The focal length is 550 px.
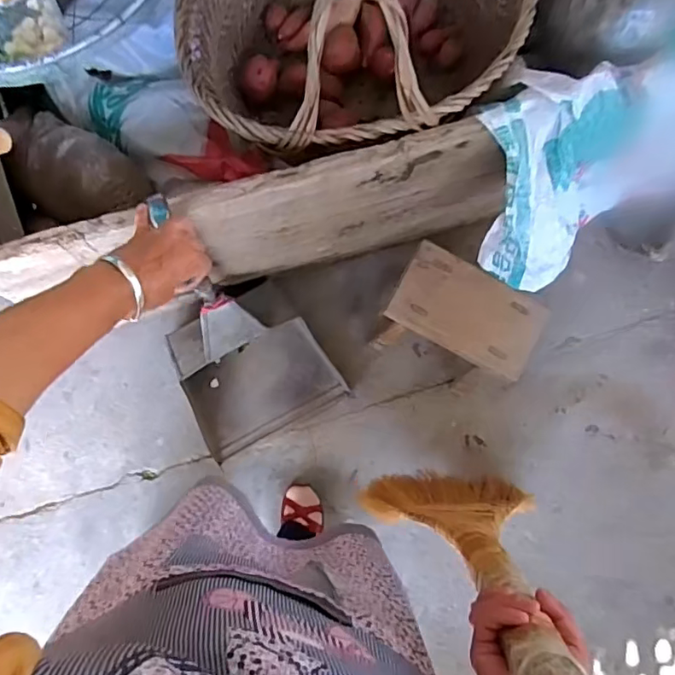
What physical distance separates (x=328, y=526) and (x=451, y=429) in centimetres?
34.0

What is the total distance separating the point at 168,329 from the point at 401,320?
50.6 cm

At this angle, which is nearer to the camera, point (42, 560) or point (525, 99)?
point (525, 99)

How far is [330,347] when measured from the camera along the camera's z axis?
4.013ft

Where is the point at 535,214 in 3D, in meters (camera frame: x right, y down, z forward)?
(0.254, -0.154, 0.759)

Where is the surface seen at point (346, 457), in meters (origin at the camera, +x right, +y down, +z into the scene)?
(0.018, 0.268, 1.188)

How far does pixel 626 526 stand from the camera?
1192mm

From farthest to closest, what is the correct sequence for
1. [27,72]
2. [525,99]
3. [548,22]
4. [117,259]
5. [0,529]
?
[0,529] → [548,22] → [525,99] → [27,72] → [117,259]

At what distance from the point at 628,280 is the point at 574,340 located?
17.9 centimetres

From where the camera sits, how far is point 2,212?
0.754 m

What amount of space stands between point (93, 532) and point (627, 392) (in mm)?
1241

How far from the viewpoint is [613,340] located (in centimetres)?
133.6

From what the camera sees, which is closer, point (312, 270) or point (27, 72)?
point (27, 72)

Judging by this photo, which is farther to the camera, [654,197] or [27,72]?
[654,197]

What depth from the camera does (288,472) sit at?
46.55 inches

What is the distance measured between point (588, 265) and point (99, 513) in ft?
4.057

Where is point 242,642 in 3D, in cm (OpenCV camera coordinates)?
(-5.0, 16.1, 27.0)

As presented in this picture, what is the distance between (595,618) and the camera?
116.4 cm

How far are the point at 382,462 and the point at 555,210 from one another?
63.4cm

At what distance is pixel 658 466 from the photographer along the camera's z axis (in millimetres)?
1269

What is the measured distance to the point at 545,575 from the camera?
1.217 meters

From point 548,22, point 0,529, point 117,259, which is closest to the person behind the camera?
point 117,259

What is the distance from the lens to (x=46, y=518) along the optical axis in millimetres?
1105
